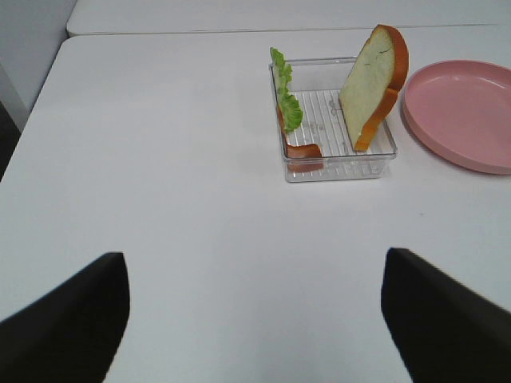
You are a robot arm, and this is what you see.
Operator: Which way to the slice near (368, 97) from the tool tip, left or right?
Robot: right
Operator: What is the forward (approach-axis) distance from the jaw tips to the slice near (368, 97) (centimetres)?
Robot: 39 centimetres
